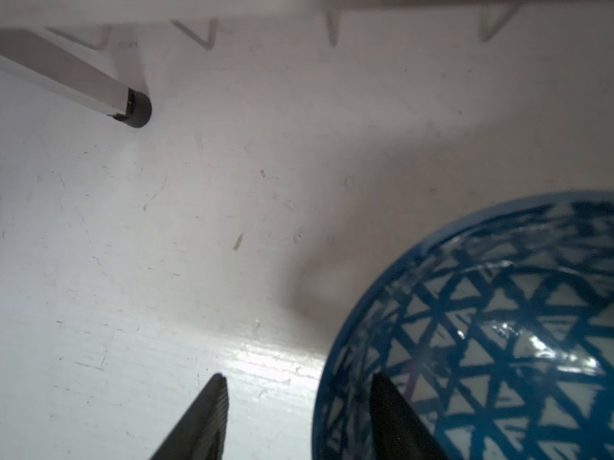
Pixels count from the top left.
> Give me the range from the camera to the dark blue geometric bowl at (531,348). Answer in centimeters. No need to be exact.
11 centimeters
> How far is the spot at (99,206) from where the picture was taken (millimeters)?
142 millimeters
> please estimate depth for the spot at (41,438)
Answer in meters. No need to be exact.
0.16 meters
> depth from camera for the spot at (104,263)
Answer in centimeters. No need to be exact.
14 centimeters
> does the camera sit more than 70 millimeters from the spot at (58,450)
Yes
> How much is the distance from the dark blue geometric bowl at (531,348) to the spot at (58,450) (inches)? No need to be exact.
9 inches
